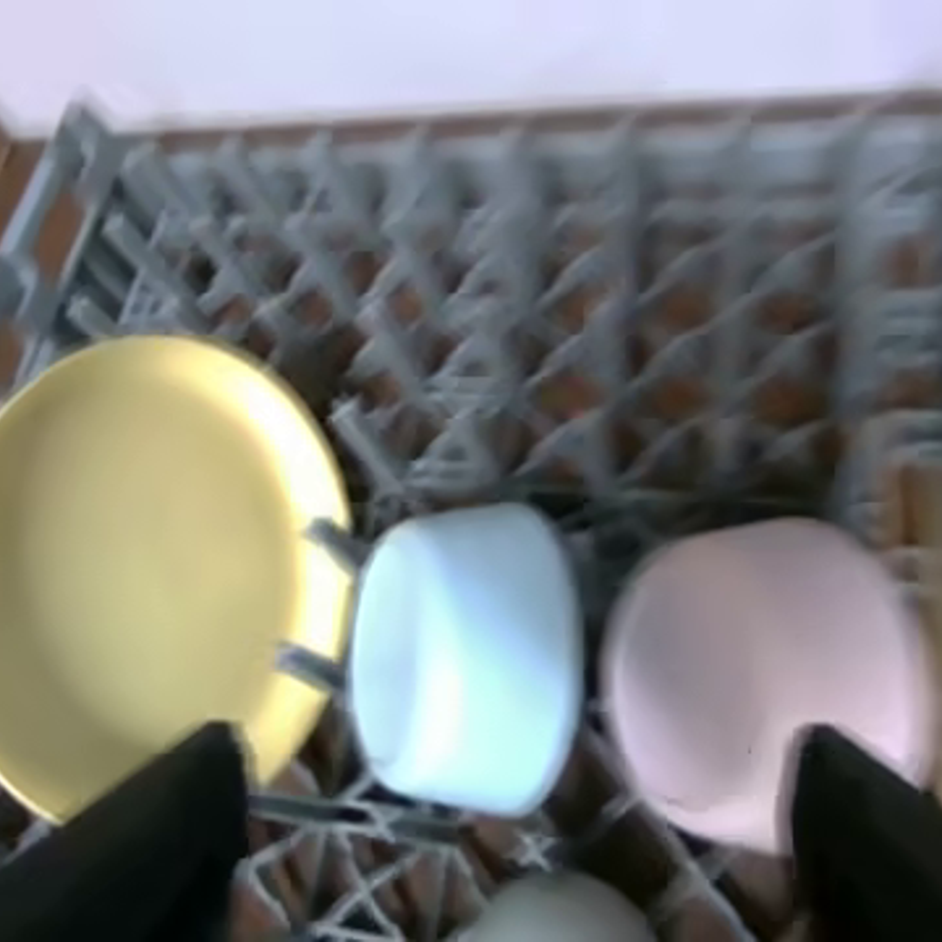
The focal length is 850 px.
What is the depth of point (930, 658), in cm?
34.6
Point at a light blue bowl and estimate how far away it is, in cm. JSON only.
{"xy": [467, 650], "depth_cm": 27.6}
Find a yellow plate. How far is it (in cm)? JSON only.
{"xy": [124, 566], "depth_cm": 32.1}
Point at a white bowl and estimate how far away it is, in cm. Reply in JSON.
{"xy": [762, 673], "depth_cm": 25.1}
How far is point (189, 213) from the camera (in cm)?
49.3
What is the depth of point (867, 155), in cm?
44.1
